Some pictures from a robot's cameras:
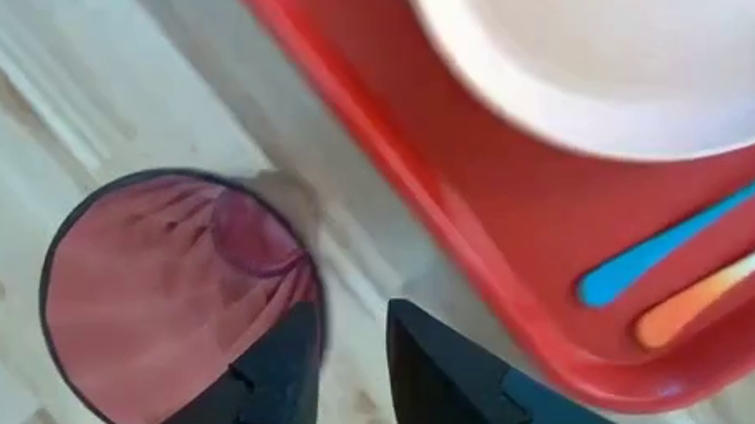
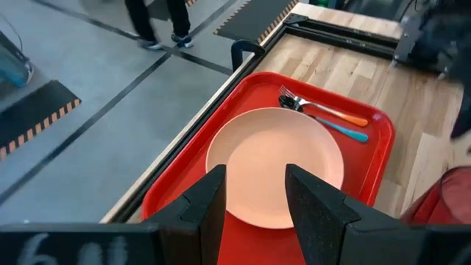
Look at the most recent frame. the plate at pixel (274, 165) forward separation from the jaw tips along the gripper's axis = 32.7 cm
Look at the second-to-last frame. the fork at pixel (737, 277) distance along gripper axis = 17.0 cm
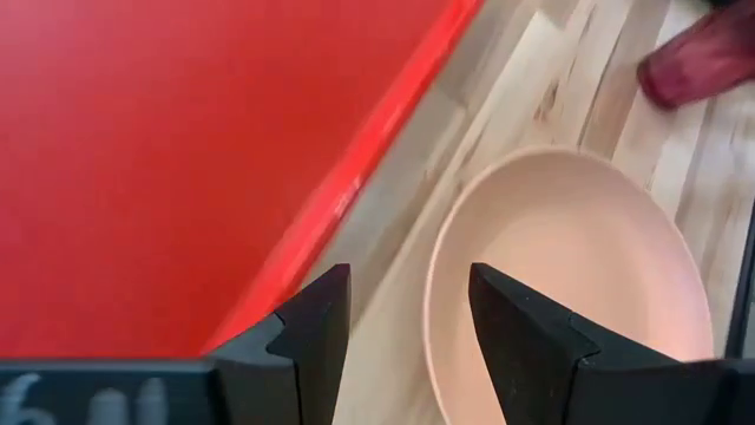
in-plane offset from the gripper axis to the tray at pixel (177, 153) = 13.2 cm left, then 1.3 cm up
